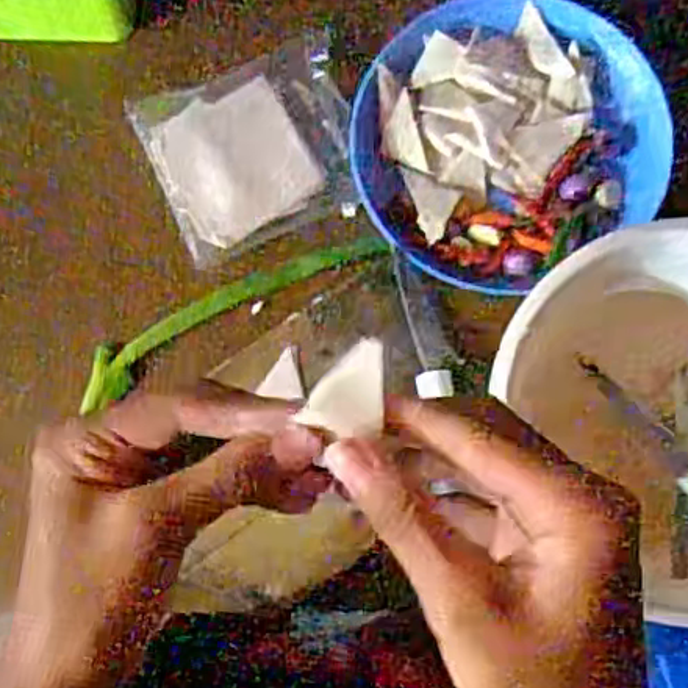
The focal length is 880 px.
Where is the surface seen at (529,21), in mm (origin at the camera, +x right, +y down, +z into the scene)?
(134, -235, 690)

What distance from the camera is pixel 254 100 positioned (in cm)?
68.6

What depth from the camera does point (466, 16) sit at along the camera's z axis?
2.264ft

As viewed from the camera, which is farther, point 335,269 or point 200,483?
point 335,269

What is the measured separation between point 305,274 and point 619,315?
225 mm

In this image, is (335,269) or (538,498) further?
(335,269)

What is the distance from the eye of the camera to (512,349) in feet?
1.84

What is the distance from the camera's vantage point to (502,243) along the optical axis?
0.66m

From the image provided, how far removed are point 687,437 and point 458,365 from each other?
16.6cm

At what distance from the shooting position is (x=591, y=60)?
26.85 inches

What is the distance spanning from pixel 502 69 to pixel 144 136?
268mm

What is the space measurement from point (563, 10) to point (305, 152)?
211mm

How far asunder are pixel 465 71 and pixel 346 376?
1.538 ft

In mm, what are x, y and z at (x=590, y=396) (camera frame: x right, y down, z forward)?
(173, 38, 644)

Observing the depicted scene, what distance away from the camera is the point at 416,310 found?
0.64 metres

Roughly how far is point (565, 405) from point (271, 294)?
22.5 centimetres

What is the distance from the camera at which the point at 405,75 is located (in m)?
0.68

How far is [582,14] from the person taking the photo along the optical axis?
0.68 metres

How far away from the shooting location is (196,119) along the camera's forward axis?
67.8cm

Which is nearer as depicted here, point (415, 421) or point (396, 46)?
point (415, 421)

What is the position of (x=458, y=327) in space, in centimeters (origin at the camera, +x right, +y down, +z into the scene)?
(8.1, -1.1, 64.1)
